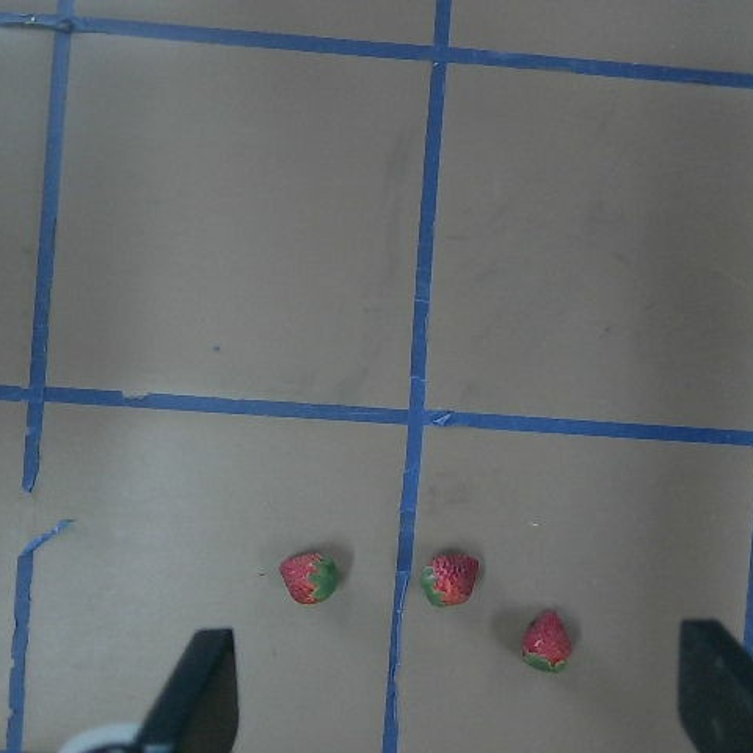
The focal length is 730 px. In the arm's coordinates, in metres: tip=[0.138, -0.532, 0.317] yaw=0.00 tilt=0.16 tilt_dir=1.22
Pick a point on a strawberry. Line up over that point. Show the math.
Strawberry: at (449, 576)
Where the gripper would land: (396, 490)
Gap right in the picture ≈ 0.030 m
Gap up in the picture ≈ -0.051 m
Picture right, in the arm's axes = (cos(yaw), sin(yaw)) = (cos(0.00), sin(0.00)) = (1.000, 0.000)
Picture up, in the arm's axes = (-sin(yaw), cos(yaw)) = (0.000, 1.000)
Move = gap right × picture right + gap up × picture up = 0.030 × (1.000, 0.000) + (-0.051) × (0.000, 1.000) = (0.030, -0.051) m
Target = tip + move = (0.138, -0.532) + (0.030, -0.051) = (0.168, -0.583) m
Distance to move = √(0.030² + (-0.051)²) = 0.059 m
Already lined up (within 0.02 m)? 0.059 ≥ 0.02, so no
